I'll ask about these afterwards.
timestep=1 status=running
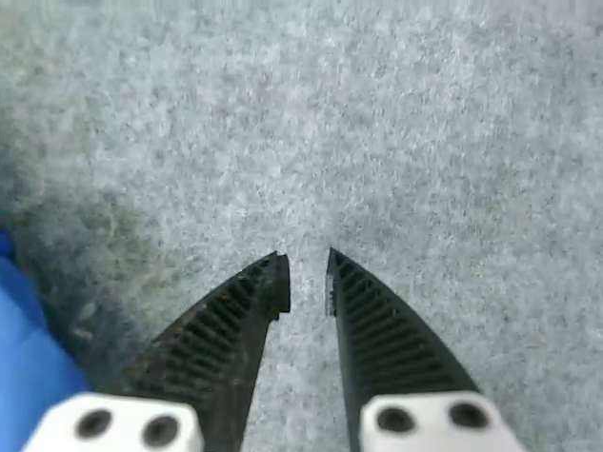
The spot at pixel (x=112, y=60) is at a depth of 6 inches.
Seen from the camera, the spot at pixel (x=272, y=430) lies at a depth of 7 inches.
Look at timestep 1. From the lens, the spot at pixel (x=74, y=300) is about 6 inches away.
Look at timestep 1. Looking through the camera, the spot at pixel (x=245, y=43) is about 6 inches away.
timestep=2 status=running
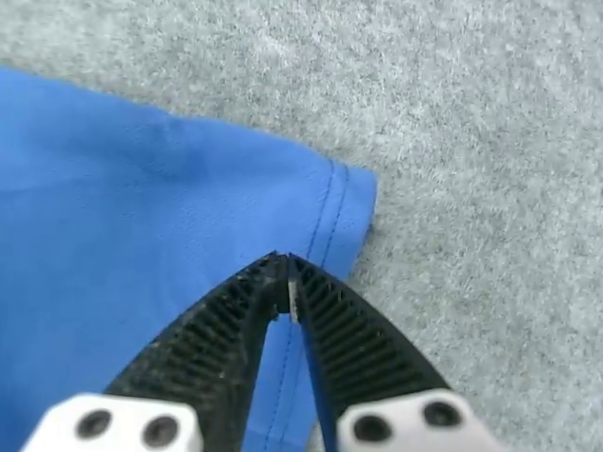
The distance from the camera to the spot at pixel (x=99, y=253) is 6 inches.
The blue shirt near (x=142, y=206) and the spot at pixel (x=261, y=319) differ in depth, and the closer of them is the spot at pixel (x=261, y=319).
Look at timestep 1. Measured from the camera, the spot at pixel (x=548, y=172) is 7 inches away.
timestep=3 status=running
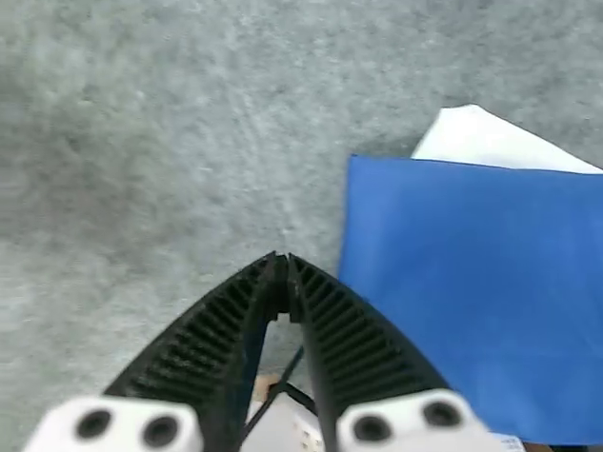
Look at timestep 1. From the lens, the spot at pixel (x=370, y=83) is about 7 inches away.
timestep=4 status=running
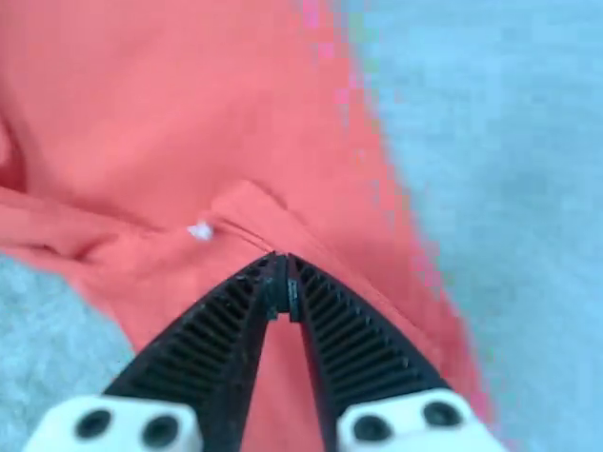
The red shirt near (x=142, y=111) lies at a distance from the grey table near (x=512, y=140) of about 5 inches.
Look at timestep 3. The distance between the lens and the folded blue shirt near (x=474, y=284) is 10 inches.
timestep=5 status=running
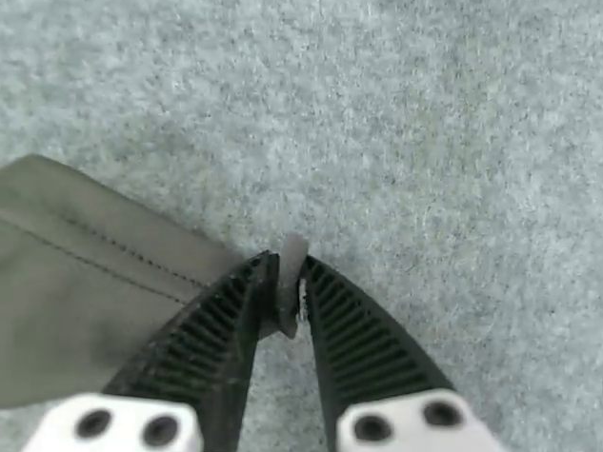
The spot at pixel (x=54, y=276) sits 5 inches from the camera.
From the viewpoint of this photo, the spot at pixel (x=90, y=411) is 3 inches away.
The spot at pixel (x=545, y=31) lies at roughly 7 inches from the camera.
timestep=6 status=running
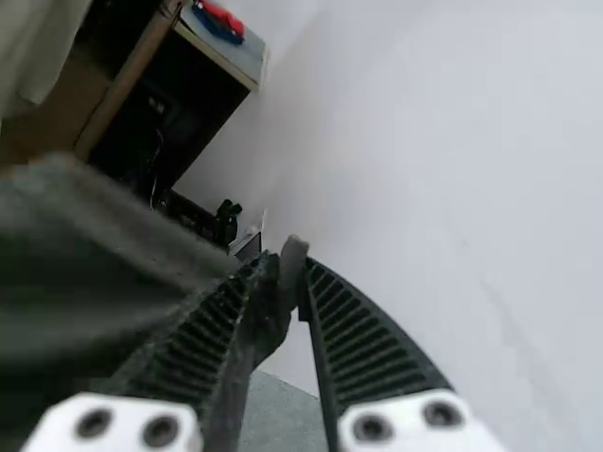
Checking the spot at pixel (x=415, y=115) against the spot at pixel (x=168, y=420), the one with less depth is the spot at pixel (x=168, y=420).
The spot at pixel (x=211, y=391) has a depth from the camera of 3 inches.
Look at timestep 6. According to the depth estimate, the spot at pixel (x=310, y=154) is 43 inches from the camera.
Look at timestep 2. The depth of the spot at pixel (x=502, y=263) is 8 inches.
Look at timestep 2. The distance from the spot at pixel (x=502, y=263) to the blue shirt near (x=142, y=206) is 6 inches.
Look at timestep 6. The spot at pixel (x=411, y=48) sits 35 inches from the camera.
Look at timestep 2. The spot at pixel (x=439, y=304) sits 8 inches from the camera.
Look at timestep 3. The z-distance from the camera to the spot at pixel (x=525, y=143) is 10 inches.
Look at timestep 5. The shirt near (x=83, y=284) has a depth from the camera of 5 inches.
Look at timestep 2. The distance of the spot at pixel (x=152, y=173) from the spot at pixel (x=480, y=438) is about 5 inches.
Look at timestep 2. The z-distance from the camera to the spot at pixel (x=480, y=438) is 3 inches.
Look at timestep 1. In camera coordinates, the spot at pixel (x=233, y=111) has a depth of 6 inches.
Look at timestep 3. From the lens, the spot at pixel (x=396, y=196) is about 10 inches away.
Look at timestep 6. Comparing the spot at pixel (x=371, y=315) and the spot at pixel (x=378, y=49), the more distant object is the spot at pixel (x=378, y=49).
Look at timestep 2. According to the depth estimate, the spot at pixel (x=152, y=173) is 6 inches from the camera.
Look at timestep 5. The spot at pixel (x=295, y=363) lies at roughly 6 inches from the camera.
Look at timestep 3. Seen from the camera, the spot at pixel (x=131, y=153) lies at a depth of 10 inches.
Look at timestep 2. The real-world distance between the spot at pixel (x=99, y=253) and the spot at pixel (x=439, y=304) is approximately 6 inches.
